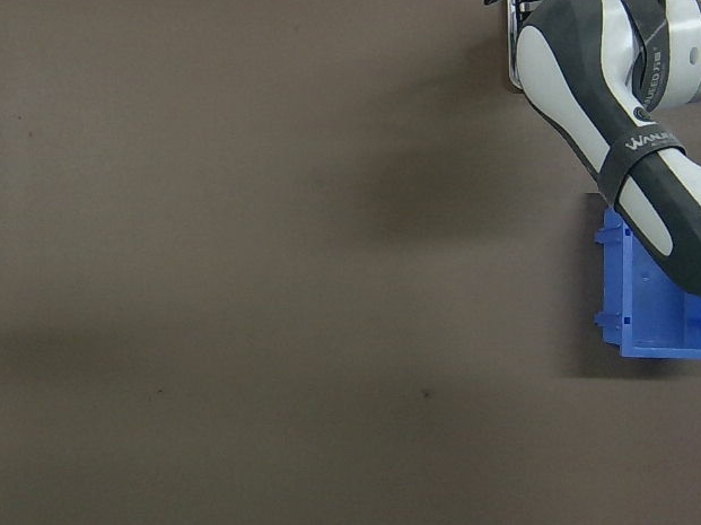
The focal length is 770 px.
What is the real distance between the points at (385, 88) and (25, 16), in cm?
41.5
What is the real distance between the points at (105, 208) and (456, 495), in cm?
49.0
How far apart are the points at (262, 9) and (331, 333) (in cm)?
37.2
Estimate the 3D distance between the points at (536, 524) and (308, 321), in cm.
32.5
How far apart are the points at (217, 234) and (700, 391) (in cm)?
55.3
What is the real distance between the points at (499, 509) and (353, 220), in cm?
34.5
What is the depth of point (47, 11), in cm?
87.7
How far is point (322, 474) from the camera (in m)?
0.830
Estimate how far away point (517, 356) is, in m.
0.842
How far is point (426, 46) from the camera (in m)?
0.876
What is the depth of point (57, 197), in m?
0.852
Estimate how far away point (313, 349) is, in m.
0.841
